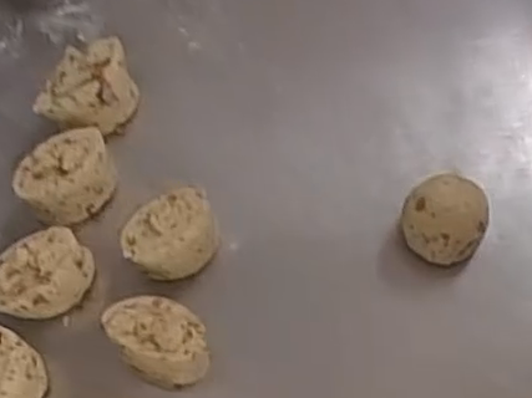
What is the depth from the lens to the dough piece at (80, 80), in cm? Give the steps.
Edges: (35, 100), (139, 100)
Real span across the line of sight ≈ 6.8 cm
Span in pixels = 139 − 35 = 104 px
Focal length ≈ 810 px
Distance from the camera = focal length × real span / span in pixels = 810 × 6.8 / 104 = 53.0 cm
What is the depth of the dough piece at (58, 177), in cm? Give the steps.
Edges: (12, 178), (117, 178)
Real span across the line of sight ≈ 6.5 cm
Span in pixels = 117 − 12 = 105 px
Distance from the camera = focal length × real span / span in pixels = 810 × 6.5 / 105 = 50.1 cm
